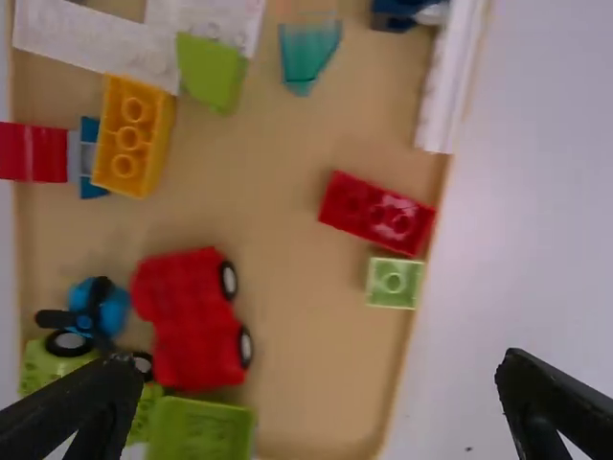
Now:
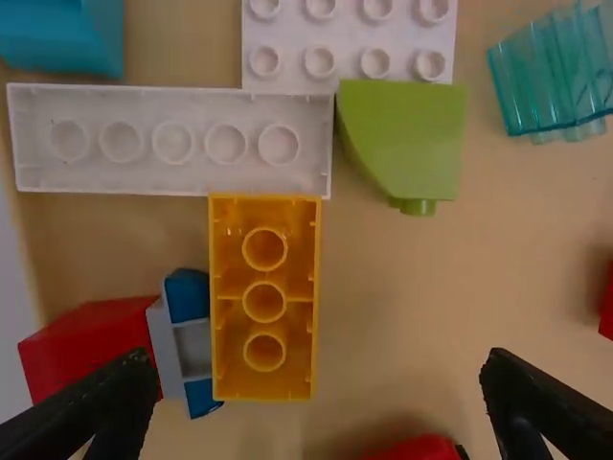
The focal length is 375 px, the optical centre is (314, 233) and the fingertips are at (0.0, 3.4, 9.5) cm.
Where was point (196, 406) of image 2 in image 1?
[85, 192]
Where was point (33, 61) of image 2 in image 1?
out of view
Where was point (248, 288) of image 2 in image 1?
[120, 129]
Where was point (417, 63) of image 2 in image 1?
[235, 35]
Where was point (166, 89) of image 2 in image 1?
[101, 13]
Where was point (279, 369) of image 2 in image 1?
[129, 178]
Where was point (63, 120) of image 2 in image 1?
[45, 11]
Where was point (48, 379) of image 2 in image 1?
[8, 159]
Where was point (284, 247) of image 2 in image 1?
[143, 111]
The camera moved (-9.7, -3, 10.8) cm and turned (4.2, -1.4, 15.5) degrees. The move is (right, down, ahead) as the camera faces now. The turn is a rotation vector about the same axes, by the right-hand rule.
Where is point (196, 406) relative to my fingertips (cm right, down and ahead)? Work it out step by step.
Match in image 1: (85, 192)
Lens distortion: small
With the camera's turn undone = (85, 192) rotated by (-4.2, 1.4, -15.5) degrees = (98, 280)
Parallax in y = 280 - 406 = -126 px
Pixels from centre = 280 - 233 = 47 px
Depth = (focal length * move down - pixels from centre * move ahead) / parallax = (375 * (-3) - 47 * 10.8) / (-126) = (-1125 - 507.6) / (-126) = -1632.6 / (-126) = 13.0 cm
Right of the camera = (x - centre x) * depth / focal length = (196 - 314) * 13.0 / 375 = -4.1 cm
Down from the camera = (y - centre y) * depth / focal length = (406 - 233) * 13.0 / 375 = 6.0 cm
From the fingertips = (right, down, depth) - fingertips = (-4.1, 6.0, 13.0) - (0.0, 3.4, 9.5) = (-4.1, 2.6, 3.5) cm
Would closing now pinch that exact spot? no
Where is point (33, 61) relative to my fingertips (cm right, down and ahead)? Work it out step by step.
Match in image 1: out of view, so can't triangulate
Estimated depth: about 11.4 cm
Right of the camera: about -8.7 cm
Down from the camera: about -5.3 cm
From the fingertips = (right, down, depth) - fingertips = (-8.7, -5.3, 11.4) - (0.0, 3.4, 9.5) = (-8.7, -8.7, 1.9) cm
Would closing now pinch that exact spot? no
